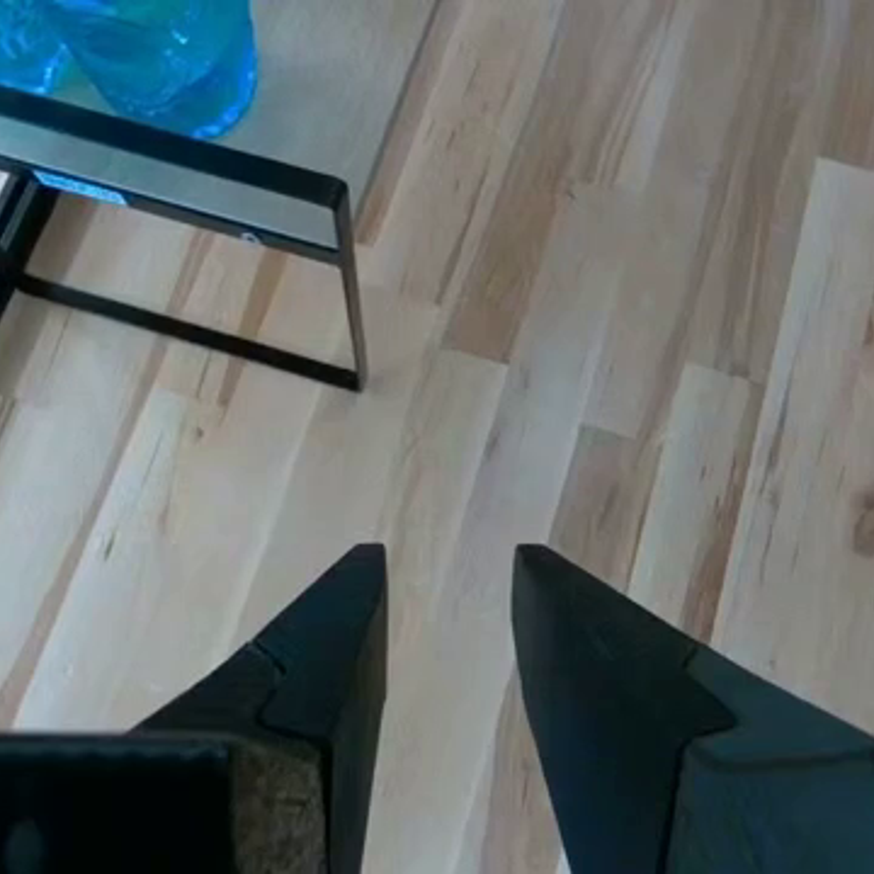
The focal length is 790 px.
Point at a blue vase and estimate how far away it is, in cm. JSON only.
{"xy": [159, 49], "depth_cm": 23.9}
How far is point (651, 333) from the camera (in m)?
0.421
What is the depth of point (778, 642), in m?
0.380
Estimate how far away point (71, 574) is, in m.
0.397
